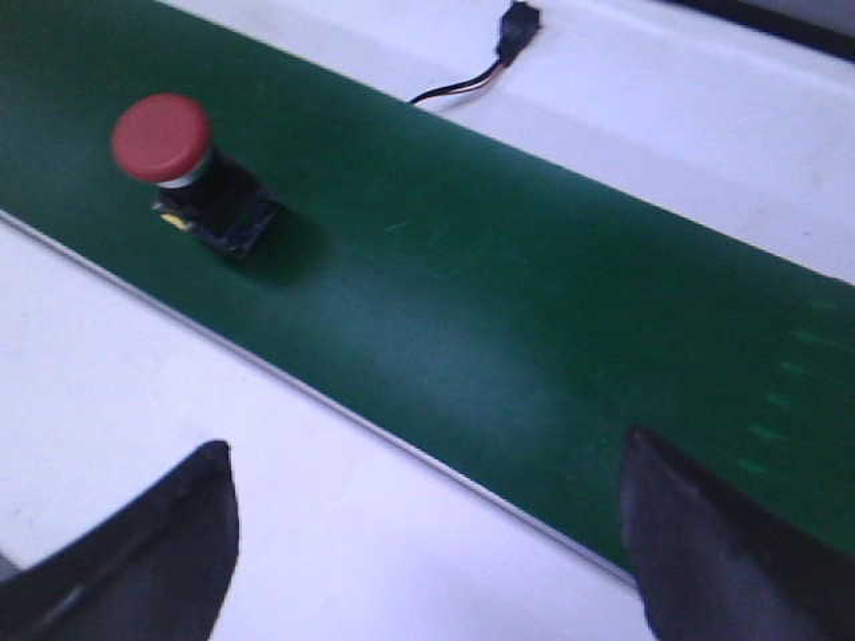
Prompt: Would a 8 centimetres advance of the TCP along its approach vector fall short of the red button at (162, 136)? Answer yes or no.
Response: yes

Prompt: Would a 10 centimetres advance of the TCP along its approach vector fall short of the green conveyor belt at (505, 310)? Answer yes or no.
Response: yes

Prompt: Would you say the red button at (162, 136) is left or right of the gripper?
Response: Left!

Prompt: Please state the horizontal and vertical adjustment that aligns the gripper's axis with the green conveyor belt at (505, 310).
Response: Go 32 millimetres right and 32 millimetres down.

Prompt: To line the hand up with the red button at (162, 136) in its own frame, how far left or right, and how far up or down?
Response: The gripper should go 102 millimetres left and 43 millimetres up.

